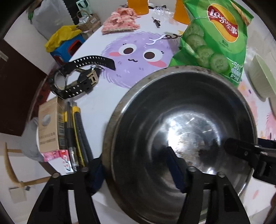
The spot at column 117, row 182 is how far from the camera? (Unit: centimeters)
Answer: about 8.4 cm
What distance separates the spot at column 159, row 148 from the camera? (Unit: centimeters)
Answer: about 12.7 cm
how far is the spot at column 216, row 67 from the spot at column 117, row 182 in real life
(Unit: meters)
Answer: about 0.172 m
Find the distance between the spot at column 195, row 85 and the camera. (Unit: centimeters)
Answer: about 10.1 cm
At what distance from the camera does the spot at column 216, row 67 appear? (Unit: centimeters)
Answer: about 9.5 cm
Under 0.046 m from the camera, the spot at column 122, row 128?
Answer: no
